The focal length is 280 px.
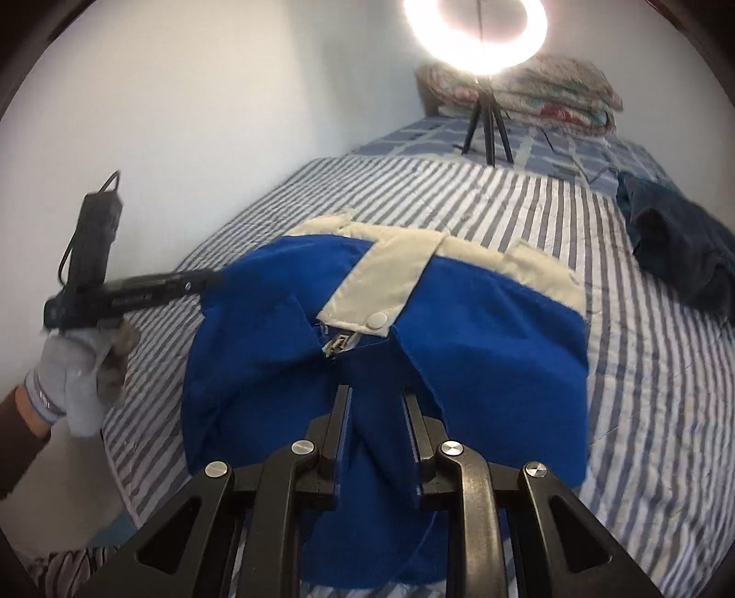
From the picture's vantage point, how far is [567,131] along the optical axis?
576 mm

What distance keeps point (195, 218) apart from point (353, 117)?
516 millimetres

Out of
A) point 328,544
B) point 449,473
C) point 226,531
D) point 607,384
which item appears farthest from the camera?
point 607,384

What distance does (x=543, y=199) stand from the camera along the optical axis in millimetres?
317

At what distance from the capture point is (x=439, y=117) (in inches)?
30.50

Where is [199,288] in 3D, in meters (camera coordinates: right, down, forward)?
(-0.149, -0.026, 0.216)

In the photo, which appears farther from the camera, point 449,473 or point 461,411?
point 461,411

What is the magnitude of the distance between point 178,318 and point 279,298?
0.609ft

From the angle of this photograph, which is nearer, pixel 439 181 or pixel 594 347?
pixel 594 347

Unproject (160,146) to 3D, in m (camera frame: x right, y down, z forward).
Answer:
(-0.363, -0.298, 0.323)

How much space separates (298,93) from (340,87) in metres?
0.149

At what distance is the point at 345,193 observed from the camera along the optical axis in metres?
0.410

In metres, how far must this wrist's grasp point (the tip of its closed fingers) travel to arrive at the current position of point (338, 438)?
0.047

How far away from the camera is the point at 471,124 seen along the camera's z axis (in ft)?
1.357

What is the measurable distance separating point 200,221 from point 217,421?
445 mm

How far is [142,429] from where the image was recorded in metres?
0.204

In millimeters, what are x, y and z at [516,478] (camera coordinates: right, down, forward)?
(45, 48, 66)

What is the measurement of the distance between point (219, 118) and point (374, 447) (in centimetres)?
59.1

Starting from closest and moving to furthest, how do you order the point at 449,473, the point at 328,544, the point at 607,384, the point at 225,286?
the point at 449,473 < the point at 328,544 < the point at 607,384 < the point at 225,286

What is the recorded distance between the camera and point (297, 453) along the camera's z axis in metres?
0.074

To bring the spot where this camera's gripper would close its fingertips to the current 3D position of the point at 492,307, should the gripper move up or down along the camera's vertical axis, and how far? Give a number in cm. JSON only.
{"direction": "up", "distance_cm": 4.3}

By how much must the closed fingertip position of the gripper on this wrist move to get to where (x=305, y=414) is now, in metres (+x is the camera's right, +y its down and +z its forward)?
(-0.039, 0.021, 0.031)

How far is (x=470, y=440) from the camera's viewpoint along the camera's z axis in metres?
0.127

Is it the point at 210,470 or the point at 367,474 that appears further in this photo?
the point at 367,474

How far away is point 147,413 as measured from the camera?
0.217 m

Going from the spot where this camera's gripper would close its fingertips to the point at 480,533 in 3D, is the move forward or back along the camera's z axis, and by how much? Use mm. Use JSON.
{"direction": "back", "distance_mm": 84}
